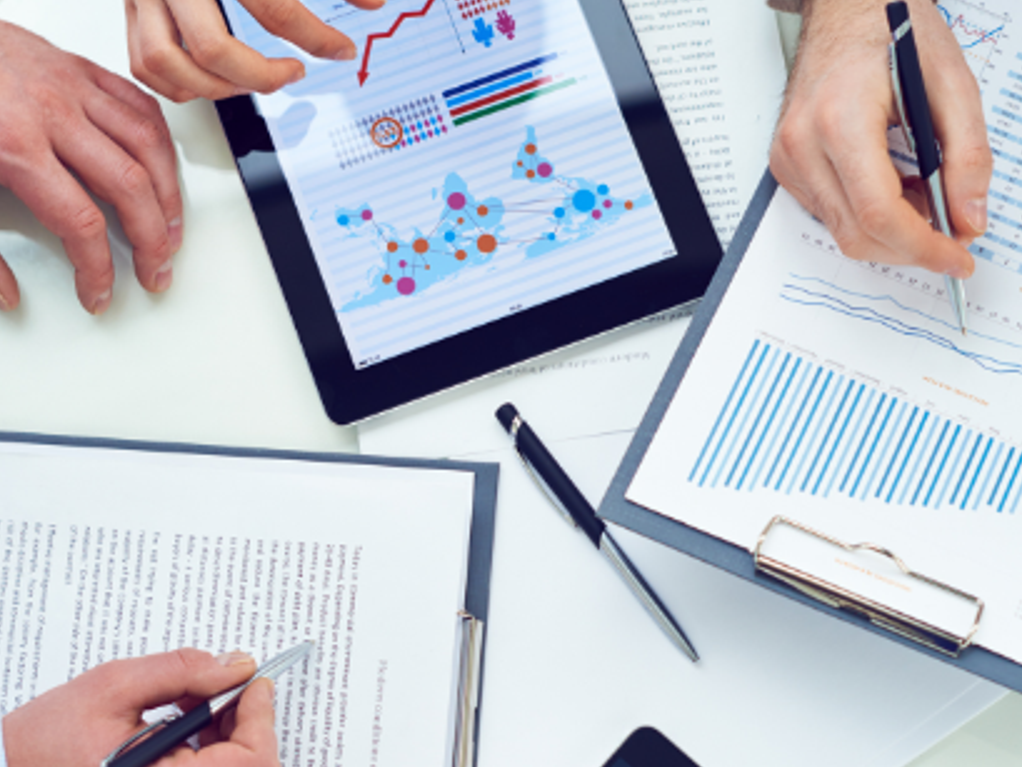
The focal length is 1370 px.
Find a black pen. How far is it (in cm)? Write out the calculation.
Pixel: (920, 131)
Endpoints: (893, 1), (965, 333)
Apparent size = √((965 - 893)² + (333 - 1)²) = 340 px
Real size ≈ 13.6 cm
Distance = focal length · real size / apparent size = 1370 · 13.6 / 340 = 54.8 cm
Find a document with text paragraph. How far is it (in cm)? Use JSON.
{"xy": [131, 583], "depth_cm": 58.2}
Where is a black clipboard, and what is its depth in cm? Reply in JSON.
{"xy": [878, 618], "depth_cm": 52.9}
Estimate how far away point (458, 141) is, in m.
0.622
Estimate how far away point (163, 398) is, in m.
0.623
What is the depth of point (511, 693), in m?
0.583
